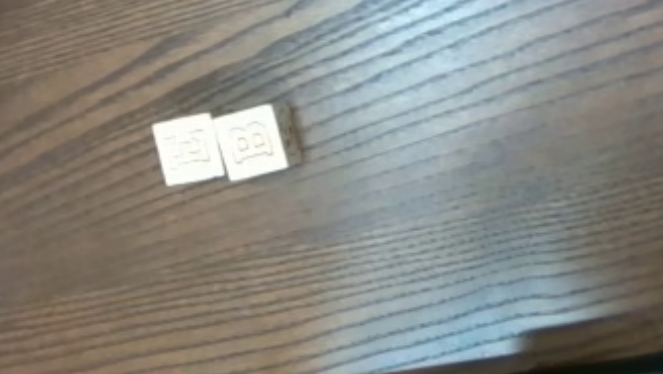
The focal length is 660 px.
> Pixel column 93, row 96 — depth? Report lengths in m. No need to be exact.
around 0.35m
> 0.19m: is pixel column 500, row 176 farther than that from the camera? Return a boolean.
true
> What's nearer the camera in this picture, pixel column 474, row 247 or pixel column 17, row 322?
pixel column 474, row 247
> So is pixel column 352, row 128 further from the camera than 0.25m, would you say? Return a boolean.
true
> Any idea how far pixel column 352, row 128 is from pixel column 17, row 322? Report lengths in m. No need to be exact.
around 0.23m
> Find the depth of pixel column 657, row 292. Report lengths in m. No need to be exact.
around 0.30m
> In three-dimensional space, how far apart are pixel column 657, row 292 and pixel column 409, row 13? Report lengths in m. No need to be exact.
around 0.17m
